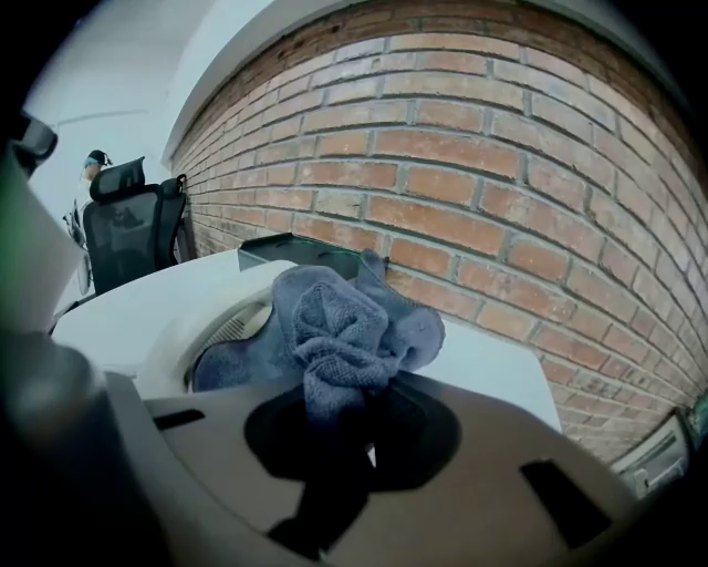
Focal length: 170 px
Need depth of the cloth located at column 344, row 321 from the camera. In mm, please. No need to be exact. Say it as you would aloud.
Eighty-five millimetres
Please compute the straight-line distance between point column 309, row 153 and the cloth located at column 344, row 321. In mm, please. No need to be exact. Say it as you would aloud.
Three hundred eighty-three millimetres
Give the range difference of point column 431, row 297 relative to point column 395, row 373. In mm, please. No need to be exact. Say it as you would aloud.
One hundred ninety-nine millimetres
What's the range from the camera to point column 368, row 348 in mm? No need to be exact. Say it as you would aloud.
Eighty-three millimetres
